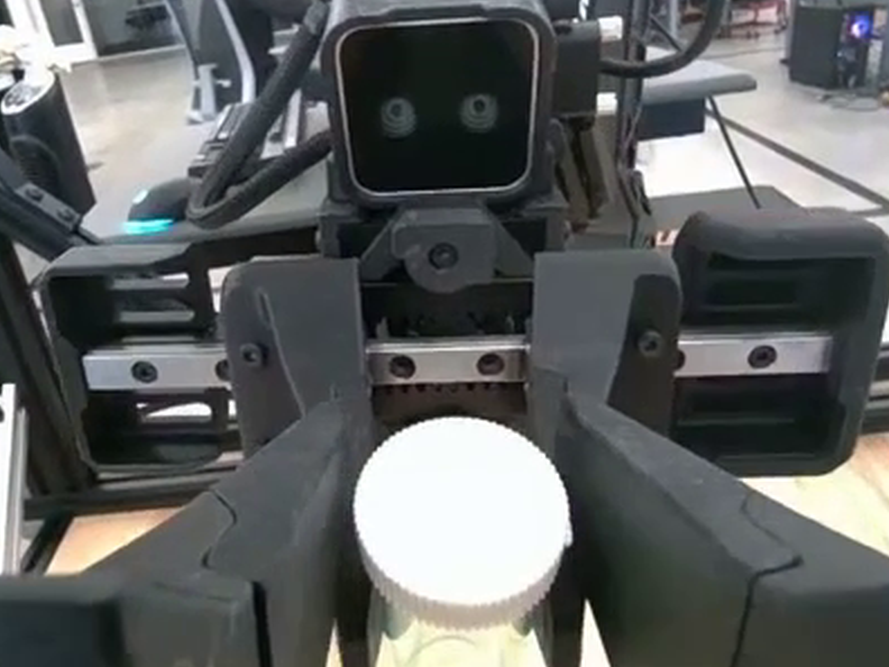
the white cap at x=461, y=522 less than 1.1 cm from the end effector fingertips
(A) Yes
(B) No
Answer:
B
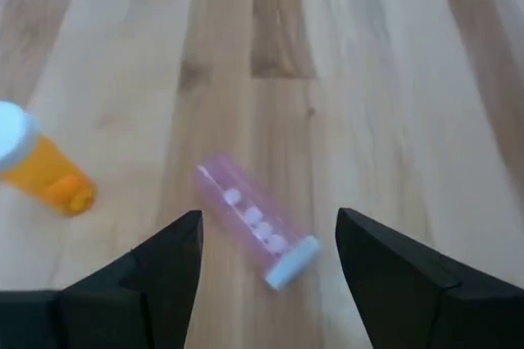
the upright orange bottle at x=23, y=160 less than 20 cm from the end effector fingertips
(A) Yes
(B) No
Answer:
A
